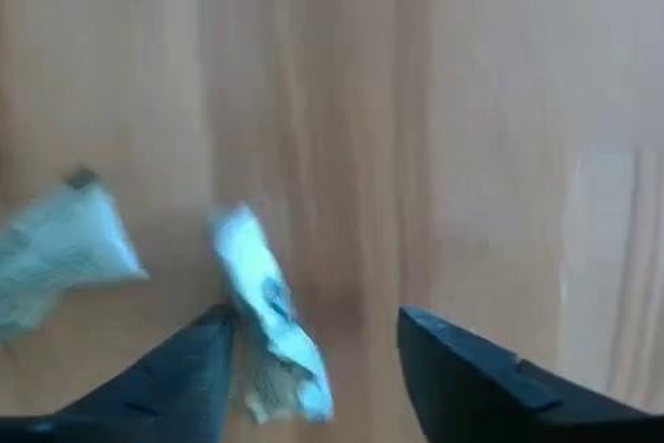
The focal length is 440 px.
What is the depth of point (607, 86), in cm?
10.6
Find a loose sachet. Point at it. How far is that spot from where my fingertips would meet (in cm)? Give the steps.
Where the fingertips would meet: pixel (321, 322), depth ≈ 10.9 cm
Loose sachet: pixel (269, 333), depth ≈ 9.9 cm
Ahead = object depth - fingertip depth = 9.9 - 10.9 = -1.0 cm
Right of the fingertips ≈ -1.3 cm
Down from the fingertips ≈ 0.1 cm
Distance = √(ahead² + right² + down²) = √((-1.0)² + (-1.3)² + 0.1²) = 1.6 cm
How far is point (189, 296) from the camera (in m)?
0.112
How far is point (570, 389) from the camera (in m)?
0.065
